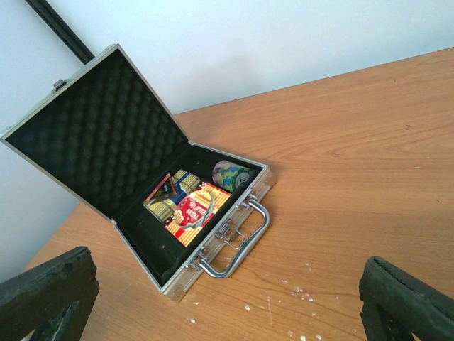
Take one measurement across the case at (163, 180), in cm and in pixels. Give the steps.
Actual size ~ 33.5 cm
Edges: (59, 81), (244, 258)
Size in the image = sqrt((244 - 59)**2 + (258 - 81)**2) = 256 px
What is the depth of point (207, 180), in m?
0.437
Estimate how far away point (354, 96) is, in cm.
42.8
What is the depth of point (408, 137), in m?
0.324
